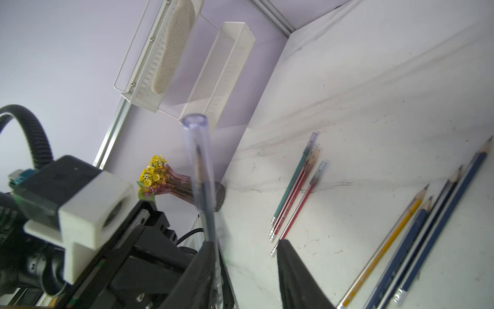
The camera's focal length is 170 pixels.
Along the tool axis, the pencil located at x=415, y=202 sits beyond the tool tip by nine centimetres.
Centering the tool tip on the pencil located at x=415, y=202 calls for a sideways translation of twenty centimetres to the right.
